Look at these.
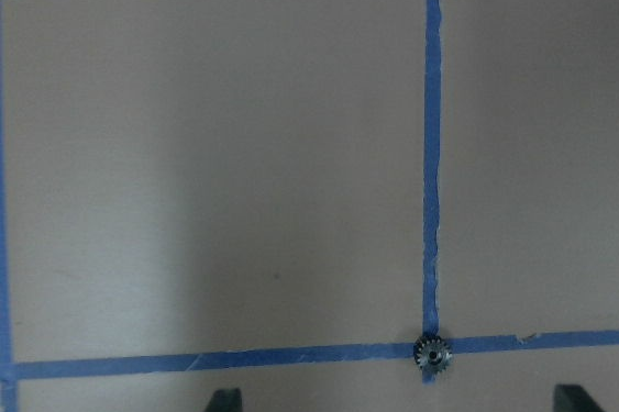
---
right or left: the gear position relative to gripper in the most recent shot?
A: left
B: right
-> B
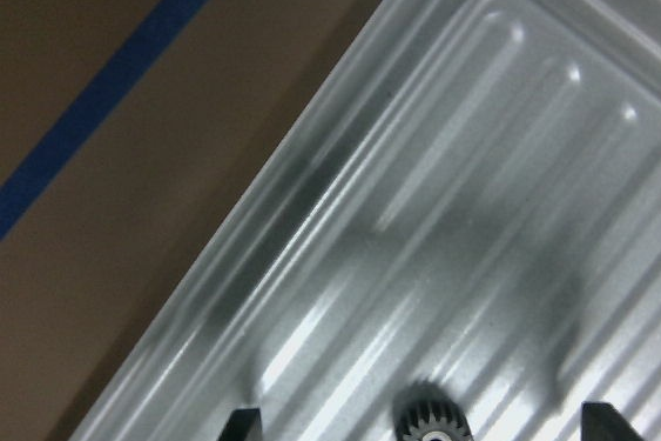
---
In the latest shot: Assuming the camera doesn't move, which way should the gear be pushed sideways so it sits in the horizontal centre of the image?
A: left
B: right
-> A
